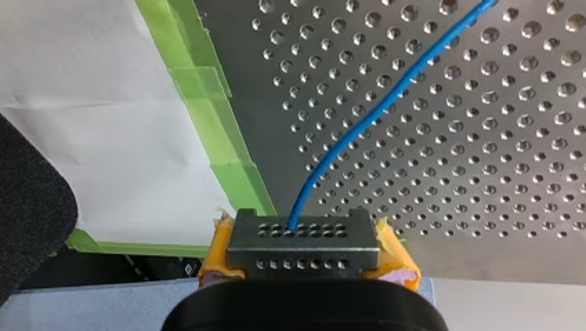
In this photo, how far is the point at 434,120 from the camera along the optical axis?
27.8 centimetres

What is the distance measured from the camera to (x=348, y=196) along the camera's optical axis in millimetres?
352

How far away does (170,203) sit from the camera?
0.434m

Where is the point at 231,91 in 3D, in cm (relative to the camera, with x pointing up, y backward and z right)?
(6.3, -30.5, -4.6)

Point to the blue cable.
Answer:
(360, 131)

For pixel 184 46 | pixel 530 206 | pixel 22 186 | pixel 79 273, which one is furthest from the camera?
pixel 79 273

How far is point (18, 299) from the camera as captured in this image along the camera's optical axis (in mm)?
535

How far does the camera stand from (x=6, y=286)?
47.6 centimetres

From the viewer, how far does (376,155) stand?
311 millimetres

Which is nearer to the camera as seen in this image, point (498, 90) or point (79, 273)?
point (498, 90)

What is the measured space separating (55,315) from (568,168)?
583 millimetres

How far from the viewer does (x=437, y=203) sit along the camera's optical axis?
330mm

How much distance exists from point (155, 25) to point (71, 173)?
0.842ft

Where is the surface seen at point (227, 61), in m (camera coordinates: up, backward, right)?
(0.080, -0.287, -0.046)

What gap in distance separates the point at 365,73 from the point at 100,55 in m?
0.203

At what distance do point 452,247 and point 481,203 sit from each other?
0.062 m

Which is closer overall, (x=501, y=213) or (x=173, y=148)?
(x=501, y=213)

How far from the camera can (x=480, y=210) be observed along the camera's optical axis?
1.062 ft
